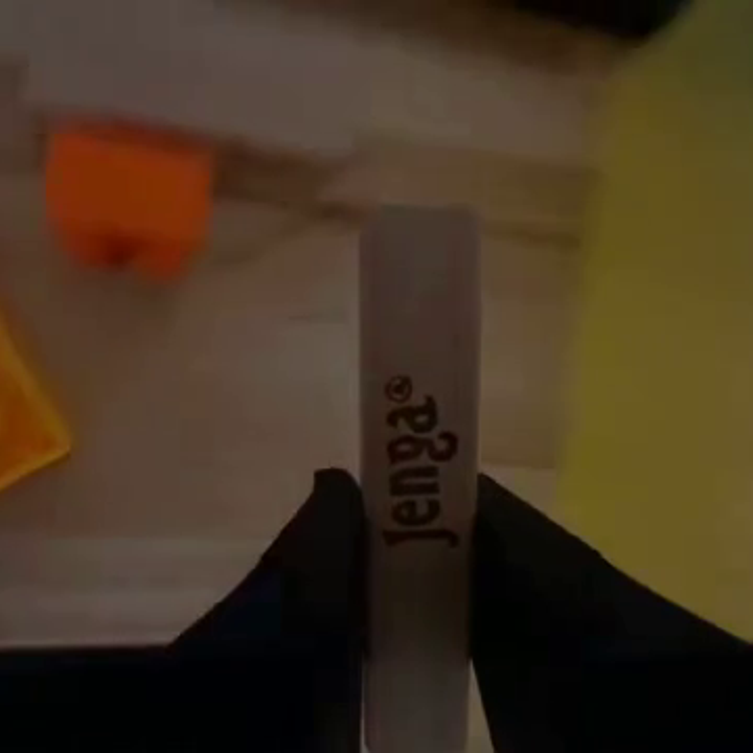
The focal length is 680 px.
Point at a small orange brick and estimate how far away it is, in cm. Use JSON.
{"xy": [126, 176], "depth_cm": 13.8}
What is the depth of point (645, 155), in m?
0.208
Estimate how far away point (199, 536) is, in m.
0.178
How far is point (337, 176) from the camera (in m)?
0.182
